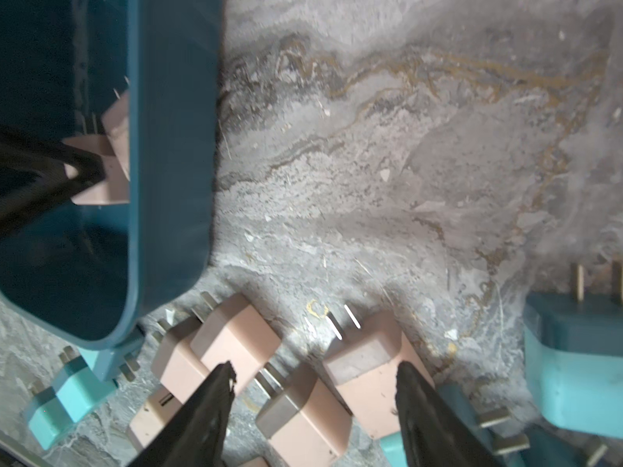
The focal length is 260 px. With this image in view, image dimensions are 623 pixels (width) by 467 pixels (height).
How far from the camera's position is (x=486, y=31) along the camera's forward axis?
0.375 feet

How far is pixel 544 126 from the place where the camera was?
0.111 metres

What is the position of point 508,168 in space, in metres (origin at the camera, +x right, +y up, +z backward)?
(0.091, 0.028, -0.117)

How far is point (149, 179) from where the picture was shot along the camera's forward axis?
12.4 cm

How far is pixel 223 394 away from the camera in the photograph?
88mm

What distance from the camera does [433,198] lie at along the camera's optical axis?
0.432 ft

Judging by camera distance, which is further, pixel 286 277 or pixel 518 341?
pixel 286 277

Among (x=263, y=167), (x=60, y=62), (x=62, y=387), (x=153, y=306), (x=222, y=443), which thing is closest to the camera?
(x=222, y=443)

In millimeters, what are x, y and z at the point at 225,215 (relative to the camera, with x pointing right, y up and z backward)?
(-60, 12, -185)

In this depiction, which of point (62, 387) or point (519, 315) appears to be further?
point (62, 387)

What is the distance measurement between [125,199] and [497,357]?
0.248m

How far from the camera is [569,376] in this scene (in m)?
0.098

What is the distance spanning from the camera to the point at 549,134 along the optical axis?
110 mm

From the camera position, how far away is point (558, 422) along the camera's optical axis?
0.102m

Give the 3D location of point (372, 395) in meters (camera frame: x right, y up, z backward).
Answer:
(0.031, -0.078, -0.134)

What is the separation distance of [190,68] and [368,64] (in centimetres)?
9.3

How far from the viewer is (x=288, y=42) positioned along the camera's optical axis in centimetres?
15.1

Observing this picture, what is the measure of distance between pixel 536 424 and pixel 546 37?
165 millimetres

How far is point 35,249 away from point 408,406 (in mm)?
272

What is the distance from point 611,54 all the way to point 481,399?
0.154 meters

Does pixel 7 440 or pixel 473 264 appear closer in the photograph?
pixel 473 264

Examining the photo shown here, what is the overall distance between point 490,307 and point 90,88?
308 millimetres

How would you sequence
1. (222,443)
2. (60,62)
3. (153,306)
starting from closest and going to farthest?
(222,443) < (153,306) < (60,62)
